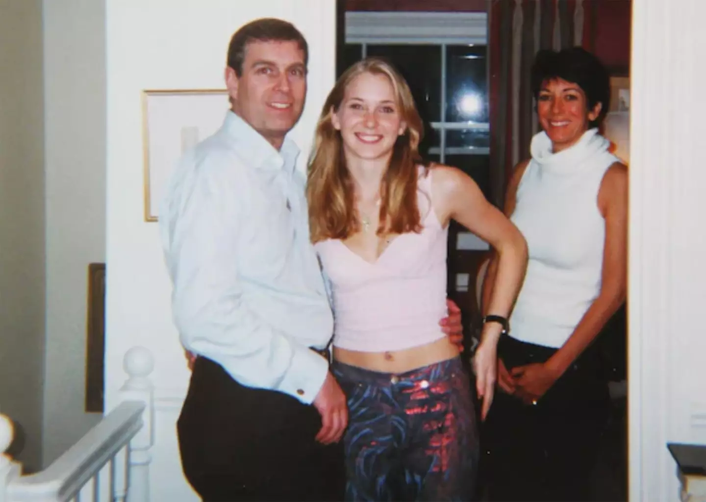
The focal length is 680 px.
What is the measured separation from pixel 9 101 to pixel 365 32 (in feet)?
3.70

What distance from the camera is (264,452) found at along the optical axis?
1361mm

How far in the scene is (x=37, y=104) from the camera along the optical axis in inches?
88.9

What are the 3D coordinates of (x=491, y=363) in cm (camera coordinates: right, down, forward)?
(30, 25, 149)

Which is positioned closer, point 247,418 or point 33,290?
point 247,418

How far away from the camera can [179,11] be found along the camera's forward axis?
4.99ft

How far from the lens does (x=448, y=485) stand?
4.63 ft

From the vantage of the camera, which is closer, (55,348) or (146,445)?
(146,445)

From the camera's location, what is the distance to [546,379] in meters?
1.61

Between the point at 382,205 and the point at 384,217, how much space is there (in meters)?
0.03

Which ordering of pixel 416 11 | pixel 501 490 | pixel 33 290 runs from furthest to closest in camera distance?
pixel 33 290 > pixel 416 11 > pixel 501 490

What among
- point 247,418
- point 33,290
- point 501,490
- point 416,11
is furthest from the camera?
point 33,290

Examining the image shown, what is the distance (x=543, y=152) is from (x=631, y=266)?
13.4 inches

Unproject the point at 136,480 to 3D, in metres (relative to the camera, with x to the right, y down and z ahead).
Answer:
(-0.50, 0.53, 1.58)

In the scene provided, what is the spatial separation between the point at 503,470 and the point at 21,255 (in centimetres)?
163

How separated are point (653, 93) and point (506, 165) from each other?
40 cm

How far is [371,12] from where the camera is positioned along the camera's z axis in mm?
1835

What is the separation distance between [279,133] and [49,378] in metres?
1.41

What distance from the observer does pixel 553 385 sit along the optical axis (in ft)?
5.28

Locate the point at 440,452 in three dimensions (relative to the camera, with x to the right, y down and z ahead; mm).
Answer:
(180, 414, 1401)

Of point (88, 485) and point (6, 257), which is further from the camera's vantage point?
point (6, 257)

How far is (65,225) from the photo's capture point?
2350mm

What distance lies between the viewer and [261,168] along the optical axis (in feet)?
4.42
